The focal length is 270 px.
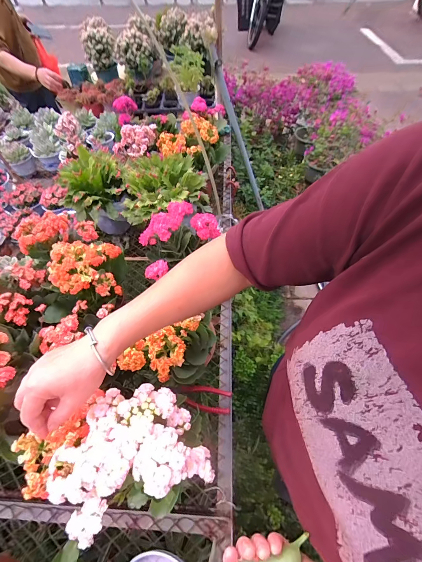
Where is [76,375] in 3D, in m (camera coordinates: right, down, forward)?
(-0.156, 0.110, 0.308)

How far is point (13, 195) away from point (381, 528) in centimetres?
115.0

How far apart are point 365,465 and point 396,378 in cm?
7.7

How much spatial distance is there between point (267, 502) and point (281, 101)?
84.95 inches

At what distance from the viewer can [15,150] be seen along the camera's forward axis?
1.016 meters

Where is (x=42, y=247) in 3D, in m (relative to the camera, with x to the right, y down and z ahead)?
(-0.417, -0.083, 0.660)

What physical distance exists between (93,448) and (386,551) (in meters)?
0.305

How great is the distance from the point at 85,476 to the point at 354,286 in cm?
35.5

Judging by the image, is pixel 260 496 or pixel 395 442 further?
pixel 260 496

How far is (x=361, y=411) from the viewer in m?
0.211

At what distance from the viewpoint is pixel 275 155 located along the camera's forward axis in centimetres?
190.0

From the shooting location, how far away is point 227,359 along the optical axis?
683 millimetres

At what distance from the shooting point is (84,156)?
2.652 feet

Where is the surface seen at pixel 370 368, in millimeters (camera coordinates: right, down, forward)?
(123, 68, 205)

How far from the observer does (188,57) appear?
1127mm

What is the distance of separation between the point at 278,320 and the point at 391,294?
1.139 m

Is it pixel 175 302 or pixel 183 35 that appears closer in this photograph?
pixel 175 302

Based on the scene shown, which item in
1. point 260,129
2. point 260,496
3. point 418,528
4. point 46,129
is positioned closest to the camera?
point 418,528

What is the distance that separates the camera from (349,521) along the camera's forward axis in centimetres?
21.2

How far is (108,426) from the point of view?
0.344m

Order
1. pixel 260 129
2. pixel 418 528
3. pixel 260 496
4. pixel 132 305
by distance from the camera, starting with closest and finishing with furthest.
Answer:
pixel 418 528 < pixel 132 305 < pixel 260 496 < pixel 260 129

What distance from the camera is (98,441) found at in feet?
1.093
